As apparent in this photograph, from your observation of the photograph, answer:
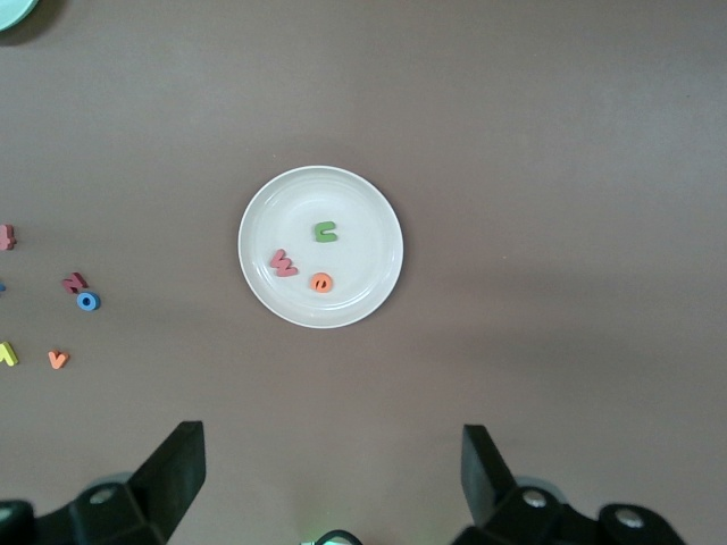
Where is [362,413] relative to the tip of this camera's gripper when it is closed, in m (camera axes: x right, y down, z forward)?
(0.006, 0.134, 0.444)

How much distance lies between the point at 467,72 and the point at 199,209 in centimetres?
35.8

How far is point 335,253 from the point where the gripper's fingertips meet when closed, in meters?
0.39

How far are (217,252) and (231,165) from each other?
111 mm

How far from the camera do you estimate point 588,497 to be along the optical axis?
62.7 centimetres

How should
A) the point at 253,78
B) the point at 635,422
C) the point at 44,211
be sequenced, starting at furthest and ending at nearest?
1. the point at 635,422
2. the point at 44,211
3. the point at 253,78

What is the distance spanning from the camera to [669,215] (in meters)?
0.53

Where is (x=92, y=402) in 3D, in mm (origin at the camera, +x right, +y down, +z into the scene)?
(-391, 183, 622)

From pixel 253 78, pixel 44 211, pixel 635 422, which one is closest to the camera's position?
pixel 253 78

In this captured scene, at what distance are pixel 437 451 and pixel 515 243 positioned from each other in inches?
12.18

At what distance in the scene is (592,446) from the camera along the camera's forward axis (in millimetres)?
606

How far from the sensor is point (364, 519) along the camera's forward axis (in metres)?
0.65

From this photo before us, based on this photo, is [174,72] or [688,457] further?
[688,457]

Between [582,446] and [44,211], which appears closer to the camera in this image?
[44,211]

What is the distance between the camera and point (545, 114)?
1.649 feet

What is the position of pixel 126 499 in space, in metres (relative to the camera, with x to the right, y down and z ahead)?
(-0.059, 0.056, 0.107)

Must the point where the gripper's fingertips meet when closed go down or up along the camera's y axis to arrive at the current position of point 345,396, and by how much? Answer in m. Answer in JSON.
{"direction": "down", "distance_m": 0.108}

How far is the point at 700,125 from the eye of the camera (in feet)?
1.64

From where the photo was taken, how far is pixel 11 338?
1.967 feet

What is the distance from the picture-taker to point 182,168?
0.53 meters

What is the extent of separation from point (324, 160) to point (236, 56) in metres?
0.15

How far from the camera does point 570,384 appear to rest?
0.58 m

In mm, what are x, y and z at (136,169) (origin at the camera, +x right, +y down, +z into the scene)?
(-282, -128, 536)

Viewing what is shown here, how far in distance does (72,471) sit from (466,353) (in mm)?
609

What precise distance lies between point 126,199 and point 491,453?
21.89 inches

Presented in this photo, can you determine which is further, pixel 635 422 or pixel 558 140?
pixel 635 422

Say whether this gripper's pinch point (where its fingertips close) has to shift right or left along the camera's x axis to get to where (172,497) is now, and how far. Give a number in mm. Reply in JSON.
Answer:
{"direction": "left", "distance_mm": 45}
